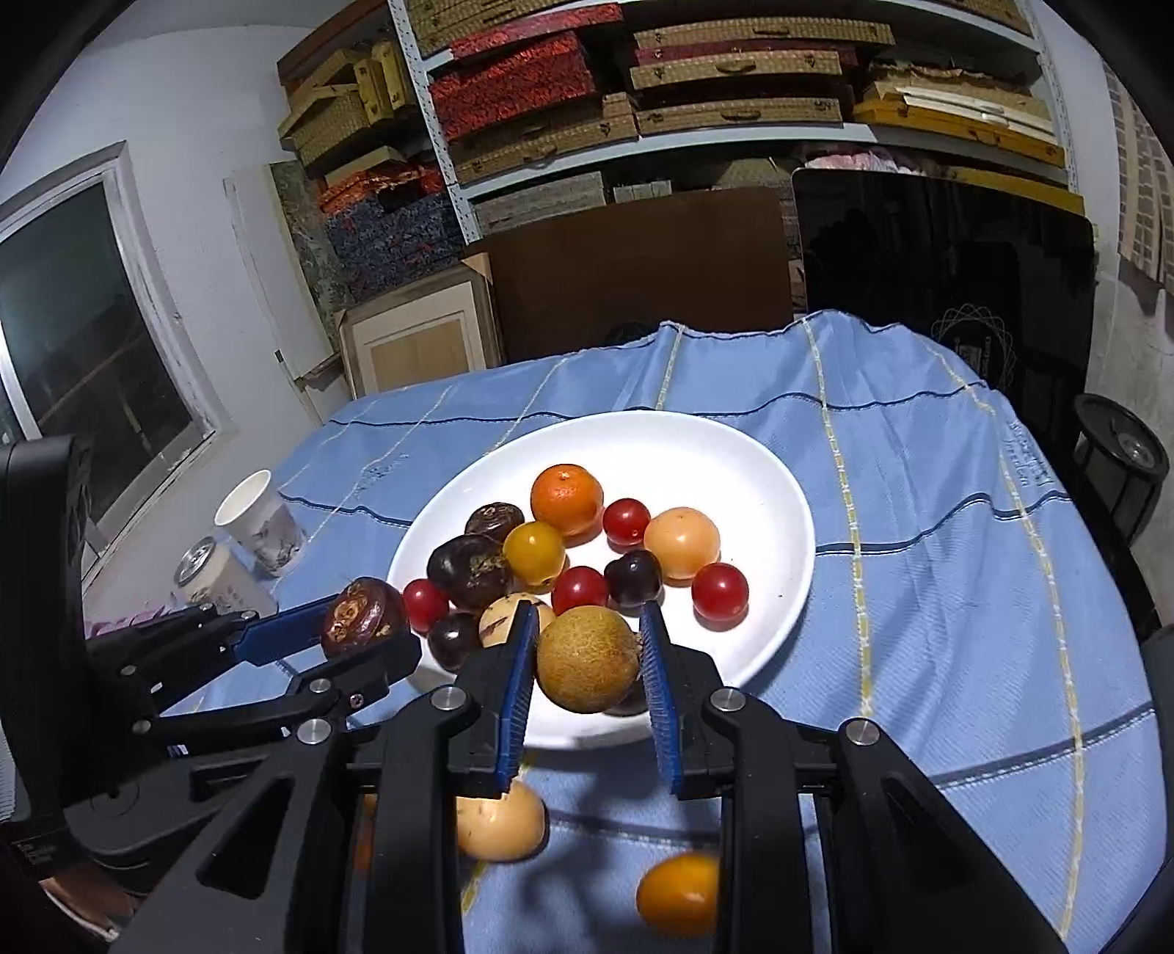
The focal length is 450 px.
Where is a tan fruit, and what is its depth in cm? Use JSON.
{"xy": [588, 654], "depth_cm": 10.8}
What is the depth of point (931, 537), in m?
0.212
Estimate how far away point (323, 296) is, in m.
1.335
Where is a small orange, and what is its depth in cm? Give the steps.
Position in the image: (564, 494)
Edge pixels: (535, 480), (600, 517)
Apparent size = √((600 - 535)² + (517 - 480)²) = 75 px
True size ≈ 4.7 cm
Depth = focal length × true size / apparent size = 450 × 4.7 / 75 = 28.2 cm
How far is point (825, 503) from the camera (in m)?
0.270
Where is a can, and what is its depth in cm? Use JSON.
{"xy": [210, 574], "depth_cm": 25.0}
